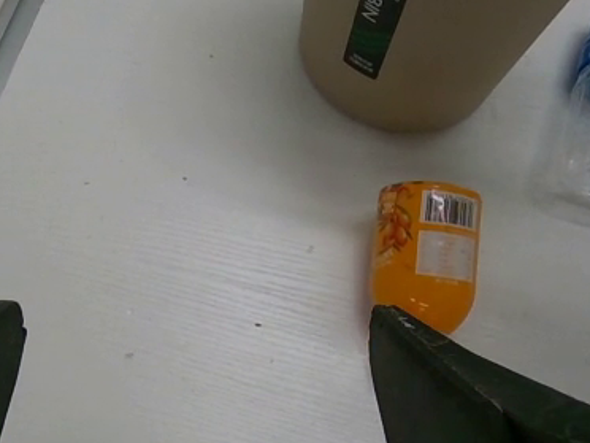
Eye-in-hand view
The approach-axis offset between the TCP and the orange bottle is 16.2 cm.
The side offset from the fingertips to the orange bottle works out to 13.0 cm right.
